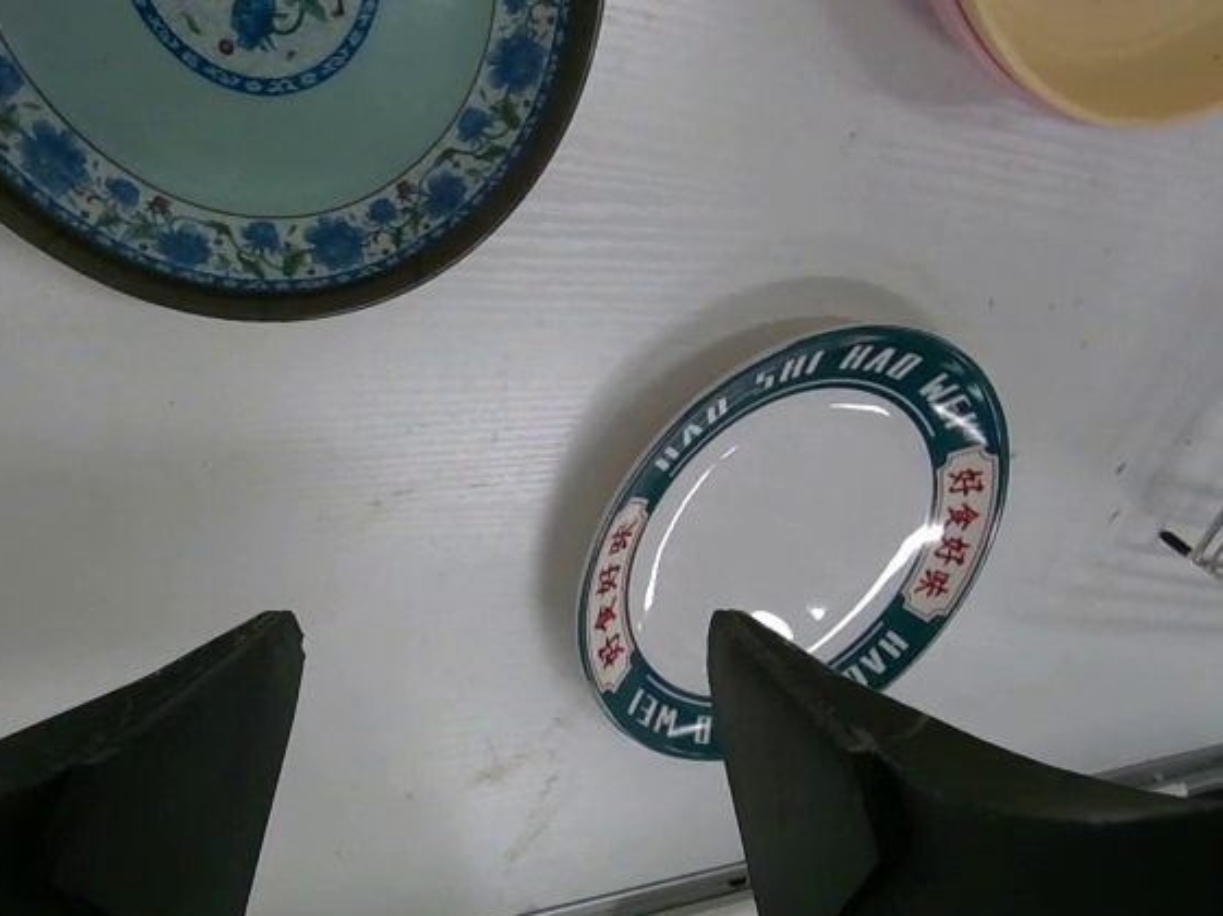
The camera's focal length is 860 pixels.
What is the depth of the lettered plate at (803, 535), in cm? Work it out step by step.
Real span ≈ 17.5 cm
Edges: (613, 722), (973, 361)
Apparent span = √((973 − 613)² + (722 − 361)²) = 510 px
Distance from the camera = focal length × real span / apparent span = 860 × 17.5 / 510 = 29.5 cm
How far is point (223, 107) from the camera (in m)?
0.185
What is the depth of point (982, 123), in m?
0.262
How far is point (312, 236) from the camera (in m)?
0.199
